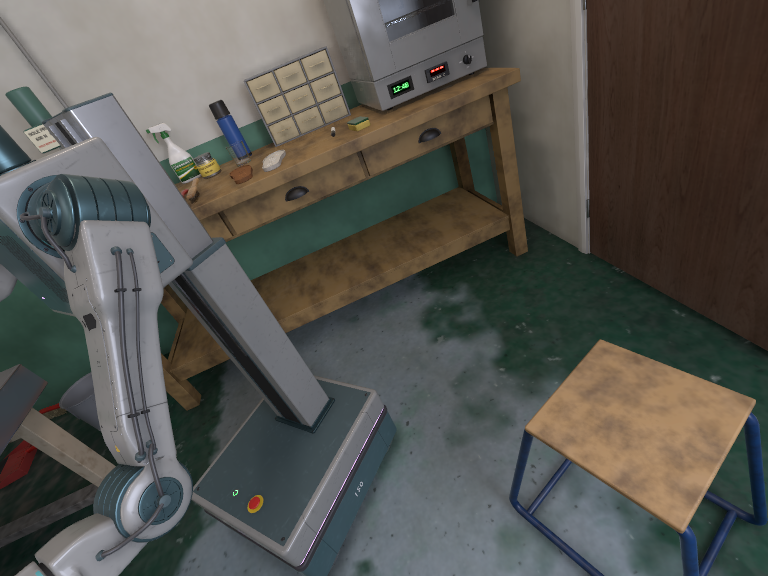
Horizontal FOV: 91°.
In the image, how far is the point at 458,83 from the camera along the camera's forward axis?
5.269 ft

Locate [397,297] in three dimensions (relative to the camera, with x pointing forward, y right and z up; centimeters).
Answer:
(205.0, 7.4, -5.2)

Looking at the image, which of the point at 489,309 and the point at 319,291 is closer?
the point at 489,309

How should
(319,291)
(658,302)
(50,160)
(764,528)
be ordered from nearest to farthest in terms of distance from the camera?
1. (50,160)
2. (764,528)
3. (658,302)
4. (319,291)

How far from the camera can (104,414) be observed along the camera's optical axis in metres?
0.516

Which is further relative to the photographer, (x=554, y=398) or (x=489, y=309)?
(x=489, y=309)

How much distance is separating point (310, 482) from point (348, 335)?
36.33 inches

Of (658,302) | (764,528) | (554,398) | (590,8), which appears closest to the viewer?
(554,398)

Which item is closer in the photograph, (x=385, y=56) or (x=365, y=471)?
(x=365, y=471)

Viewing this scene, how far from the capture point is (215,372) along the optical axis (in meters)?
2.050

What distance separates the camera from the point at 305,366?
1155mm

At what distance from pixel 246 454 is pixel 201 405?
812mm

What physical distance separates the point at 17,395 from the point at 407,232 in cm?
170.4

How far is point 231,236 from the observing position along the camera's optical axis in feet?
5.016

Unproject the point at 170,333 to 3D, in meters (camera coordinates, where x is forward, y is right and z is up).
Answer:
(2.313, -1.313, -0.280)

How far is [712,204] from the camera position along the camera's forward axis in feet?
3.767

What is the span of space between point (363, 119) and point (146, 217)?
1.128 m

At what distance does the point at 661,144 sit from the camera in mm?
1221

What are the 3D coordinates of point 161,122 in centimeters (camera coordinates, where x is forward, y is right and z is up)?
(178.1, -105.4, 78.4)

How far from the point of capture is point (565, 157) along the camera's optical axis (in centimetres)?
168.0

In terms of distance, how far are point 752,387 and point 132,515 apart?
1564 mm

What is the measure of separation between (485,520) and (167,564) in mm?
1086

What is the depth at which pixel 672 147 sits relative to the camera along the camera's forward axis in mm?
1190
